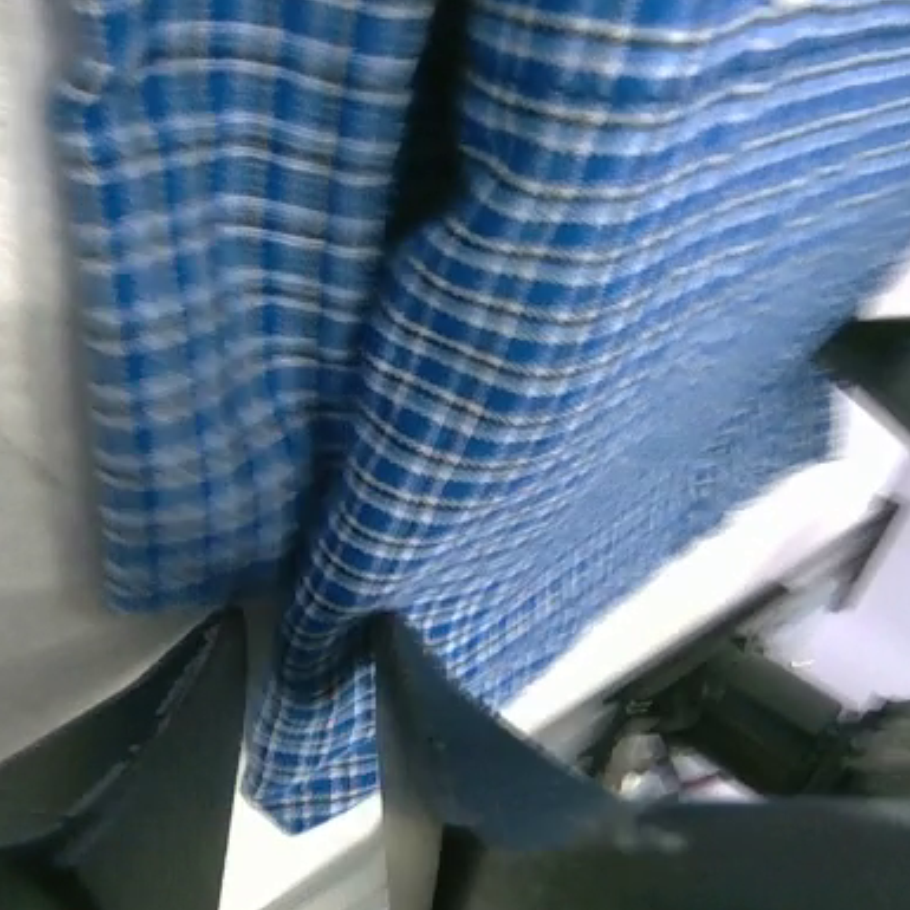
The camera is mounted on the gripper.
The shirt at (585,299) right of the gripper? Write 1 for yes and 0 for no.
1
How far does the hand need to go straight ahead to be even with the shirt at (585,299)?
Roughly 1.5 centimeters ahead of the tips.
